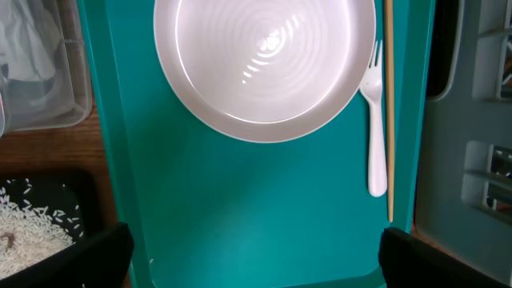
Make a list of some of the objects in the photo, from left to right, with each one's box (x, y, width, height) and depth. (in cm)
clear plastic container: [0, 0, 92, 136], 22.2 cm
white rice: [0, 202, 73, 78], 25.0 cm
white plastic bag: [0, 0, 61, 82], 18.4 cm
teal tray: [78, 0, 356, 288], 26.9 cm
white bowl: [154, 0, 222, 142], 23.7 cm
white plastic fork: [360, 40, 27, 157], 25.1 cm
gray plastic crate: [415, 0, 97, 285], 23.7 cm

